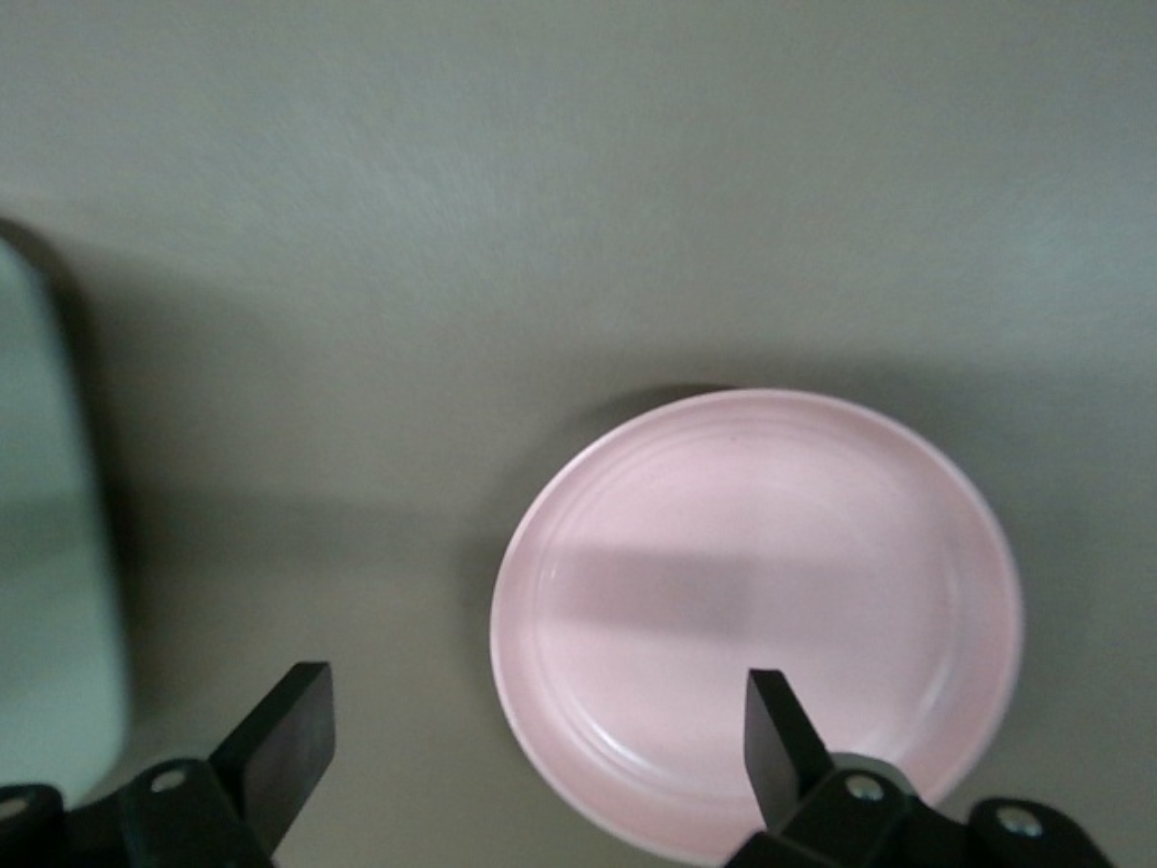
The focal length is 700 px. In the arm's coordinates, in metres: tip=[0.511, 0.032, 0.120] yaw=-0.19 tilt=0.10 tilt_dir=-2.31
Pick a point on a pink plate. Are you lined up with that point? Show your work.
Pink plate: at (758, 615)
Where the gripper would land: (572, 552)
Gap right in the picture ≈ 0.073 m
Gap up in the picture ≈ -0.028 m
Picture right, in the arm's axes = (cos(yaw), sin(yaw)) = (cos(-0.19), sin(-0.19)) = (0.982, -0.189)
Picture up, in the arm's axes = (-sin(yaw), cos(yaw)) = (0.189, 0.982)
Move = gap right * picture right + gap up * picture up = 0.073 * (0.982, -0.189) + (-0.028) * (0.189, 0.982) = (0.066, -0.041) m
Goal = tip + move = (0.511, 0.032) + (0.066, -0.041) = (0.577, -0.009) m
Length of the move = sqrt(0.066^2 + (-0.041)^2) = 0.078 m
Lined up (within 0.02 m)? 0.078 >= 0.02, so no
